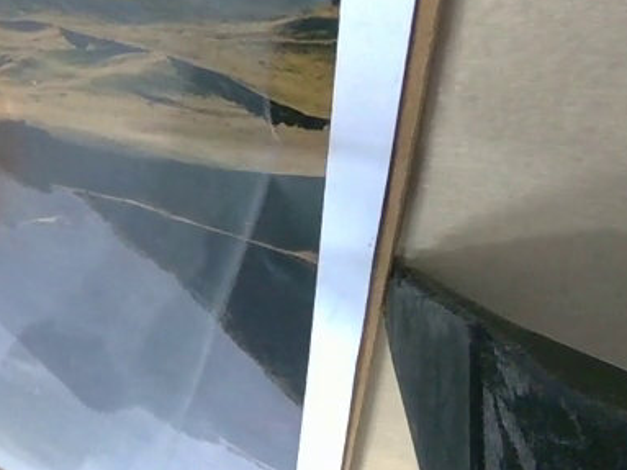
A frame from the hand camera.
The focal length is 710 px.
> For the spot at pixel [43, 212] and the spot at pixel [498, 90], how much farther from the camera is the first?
8.0 centimetres
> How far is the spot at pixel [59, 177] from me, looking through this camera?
18.7 centimetres
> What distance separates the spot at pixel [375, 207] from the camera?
14.4 centimetres
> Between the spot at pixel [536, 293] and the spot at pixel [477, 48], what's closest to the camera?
the spot at pixel [477, 48]
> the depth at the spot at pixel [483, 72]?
11.9 centimetres
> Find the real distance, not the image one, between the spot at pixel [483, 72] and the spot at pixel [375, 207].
3.5 centimetres
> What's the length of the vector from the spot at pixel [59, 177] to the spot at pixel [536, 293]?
12.3 centimetres
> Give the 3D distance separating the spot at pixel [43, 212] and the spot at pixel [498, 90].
13.6 centimetres
